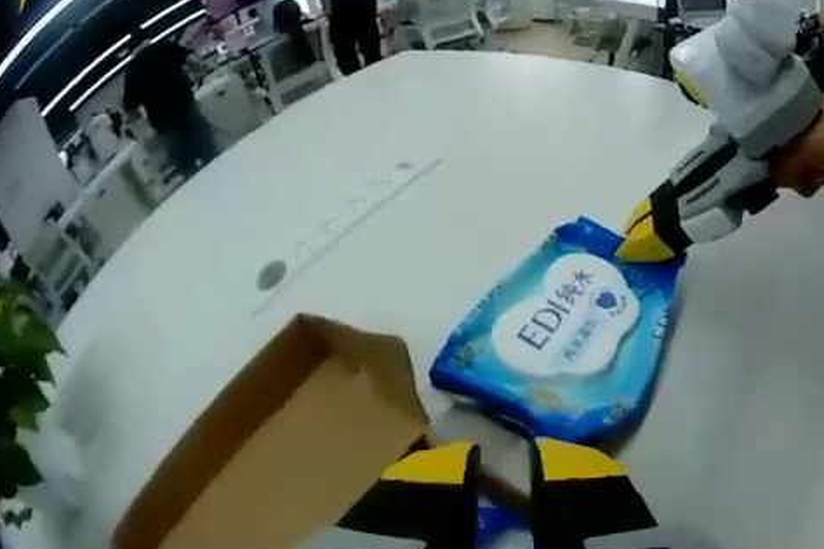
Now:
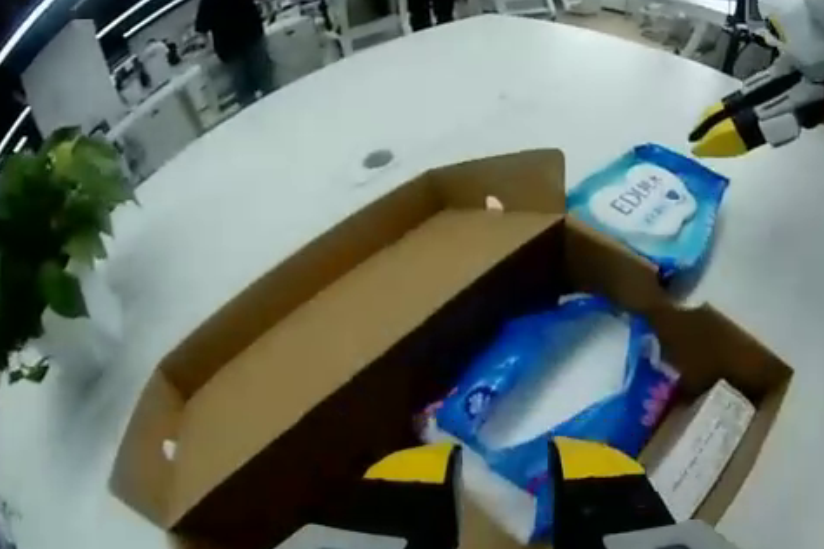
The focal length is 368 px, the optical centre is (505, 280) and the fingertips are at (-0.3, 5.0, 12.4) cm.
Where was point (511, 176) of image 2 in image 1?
[366, 357]
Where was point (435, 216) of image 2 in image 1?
[319, 368]
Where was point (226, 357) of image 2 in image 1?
[167, 525]
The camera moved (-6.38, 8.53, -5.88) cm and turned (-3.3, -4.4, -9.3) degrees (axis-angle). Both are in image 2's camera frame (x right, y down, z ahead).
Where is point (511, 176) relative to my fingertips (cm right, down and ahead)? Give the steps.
Match in image 1: (366, 357)
Lens distortion: small
With the camera's turn undone = (366, 357) rotated by (3.3, 4.4, 9.3) degrees = (390, 313)
Shift in y = 313 - 176 = 137 px
Pixels from centre = 313 - 280 = 33 px
Depth = (focal length * move down - pixels from centre * move ahead) / shift = (368 * 8.53 - 33 * (-5.88)) / 137 = (3139.04 - (-194.04)) / 137 = 3333.08 / 137 = 24.3 cm
Right of the camera ~ 0.5 cm
Down from the camera ~ -7.1 cm
From the fingertips = (right, down, depth) - fingertips = (0.5, -7.1, 24.3) - (-0.3, 5.0, 12.4) = (0.8, -12.1, 11.9) cm
Between the fingers? no
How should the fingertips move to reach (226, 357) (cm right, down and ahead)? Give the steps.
Match in image 1: (167, 525)
Lens distortion: too large to triangulate
Depth ~ 22.8 cm
Right of the camera ~ -22.3 cm
Down from the camera ~ 6.2 cm
From the fingertips = (right, down, depth) - fingertips = (-22.3, 6.2, 22.8) - (-0.3, 5.0, 12.4) = (-22.0, 1.2, 10.4) cm
Between the fingers? no
